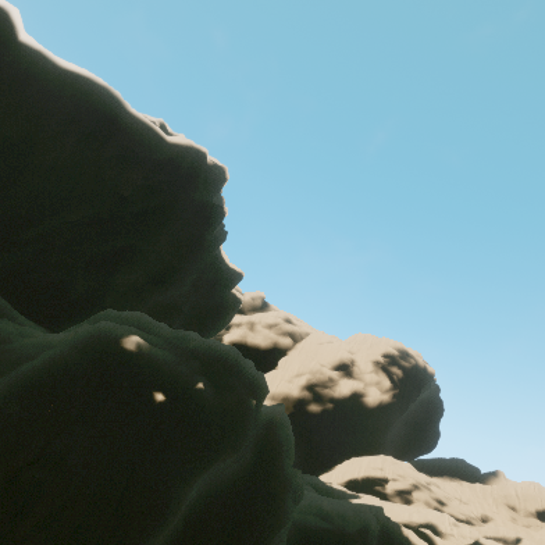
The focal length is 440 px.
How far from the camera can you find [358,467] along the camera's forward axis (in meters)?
64.6

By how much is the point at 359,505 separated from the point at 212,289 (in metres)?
30.1

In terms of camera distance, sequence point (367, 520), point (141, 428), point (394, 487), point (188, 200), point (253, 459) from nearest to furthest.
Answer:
point (141, 428) → point (253, 459) → point (367, 520) → point (188, 200) → point (394, 487)

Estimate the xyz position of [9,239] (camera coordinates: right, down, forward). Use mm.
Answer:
(-15955, -1895, 26525)

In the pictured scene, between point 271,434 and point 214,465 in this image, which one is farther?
point 271,434

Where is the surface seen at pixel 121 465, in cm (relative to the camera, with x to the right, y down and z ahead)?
(-396, 506, 1120)

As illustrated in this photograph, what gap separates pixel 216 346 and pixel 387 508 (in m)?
21.7

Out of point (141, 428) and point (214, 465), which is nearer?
point (141, 428)

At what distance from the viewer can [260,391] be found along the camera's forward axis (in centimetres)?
1791

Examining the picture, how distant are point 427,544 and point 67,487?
26.6 metres

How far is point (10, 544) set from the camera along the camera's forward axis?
28.9 ft

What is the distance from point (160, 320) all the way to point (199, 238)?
27.2 ft

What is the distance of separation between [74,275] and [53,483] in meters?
20.1

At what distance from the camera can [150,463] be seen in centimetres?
1176

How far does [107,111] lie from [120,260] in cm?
1055

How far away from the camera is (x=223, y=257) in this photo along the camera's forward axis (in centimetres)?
5117

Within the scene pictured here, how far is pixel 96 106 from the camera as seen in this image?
30589 millimetres

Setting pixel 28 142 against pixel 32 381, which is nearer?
pixel 32 381

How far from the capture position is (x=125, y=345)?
1354 centimetres

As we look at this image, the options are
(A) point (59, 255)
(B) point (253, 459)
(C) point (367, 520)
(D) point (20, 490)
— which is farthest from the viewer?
(A) point (59, 255)

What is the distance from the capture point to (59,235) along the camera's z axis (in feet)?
90.4

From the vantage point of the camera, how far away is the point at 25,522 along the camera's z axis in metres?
9.26

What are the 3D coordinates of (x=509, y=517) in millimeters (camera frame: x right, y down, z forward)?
(33704, 35183, 62447)
